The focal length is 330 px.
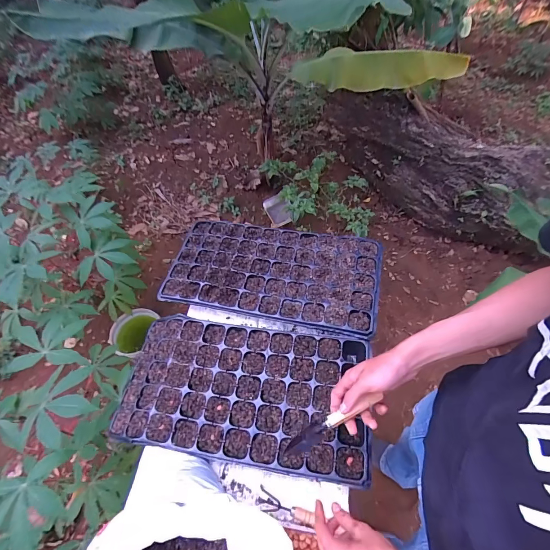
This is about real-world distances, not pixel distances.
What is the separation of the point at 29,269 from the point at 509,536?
1.17 meters

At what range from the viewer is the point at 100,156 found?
6.936ft

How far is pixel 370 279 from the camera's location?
792 mm

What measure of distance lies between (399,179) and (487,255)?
0.69 meters

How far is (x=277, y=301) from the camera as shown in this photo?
2.536 feet

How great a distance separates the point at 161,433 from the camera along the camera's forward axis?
63.0cm

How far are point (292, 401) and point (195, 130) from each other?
2.32m

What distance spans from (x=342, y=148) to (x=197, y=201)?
1055 millimetres

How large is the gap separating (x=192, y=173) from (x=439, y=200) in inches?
60.40

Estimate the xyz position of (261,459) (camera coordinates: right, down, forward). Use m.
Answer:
(-0.025, 0.336, 0.592)

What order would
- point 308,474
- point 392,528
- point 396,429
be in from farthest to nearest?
point 396,429 > point 392,528 > point 308,474

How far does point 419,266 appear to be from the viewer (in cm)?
195.3

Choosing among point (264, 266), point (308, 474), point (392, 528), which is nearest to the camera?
point (308, 474)

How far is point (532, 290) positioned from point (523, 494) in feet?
0.80

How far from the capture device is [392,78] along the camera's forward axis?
118.9 centimetres

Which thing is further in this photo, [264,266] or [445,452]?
[264,266]

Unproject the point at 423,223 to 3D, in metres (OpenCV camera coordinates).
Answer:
(0.924, -0.323, 2.025)

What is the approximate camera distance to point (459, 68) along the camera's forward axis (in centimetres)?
116.6

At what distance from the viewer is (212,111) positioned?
8.503 ft

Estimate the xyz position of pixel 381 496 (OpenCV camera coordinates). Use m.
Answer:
(0.376, 0.784, 1.153)

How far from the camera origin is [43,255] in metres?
0.99

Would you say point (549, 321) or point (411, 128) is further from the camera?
point (411, 128)

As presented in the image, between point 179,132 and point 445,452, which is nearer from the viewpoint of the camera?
point 445,452
